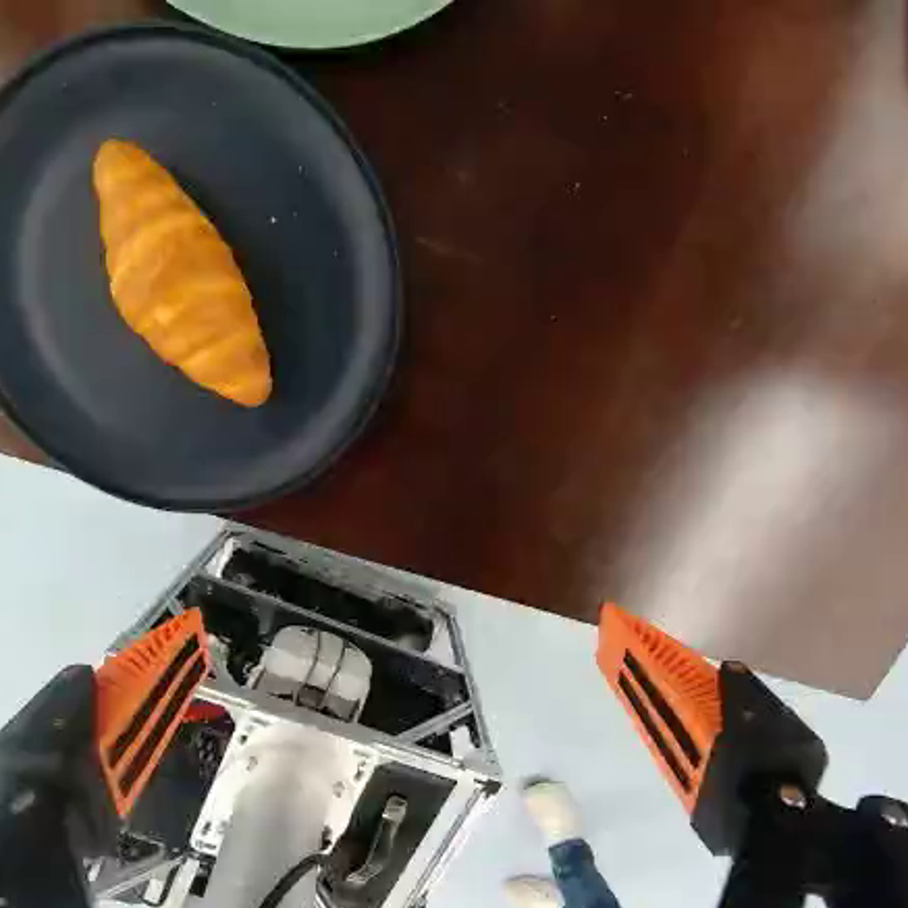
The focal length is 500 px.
### Tell me the x, y and z of the croissant as seen from the camera, in cm, with x right, y down, z forward.
(-11.3, -11.4, 25.2)

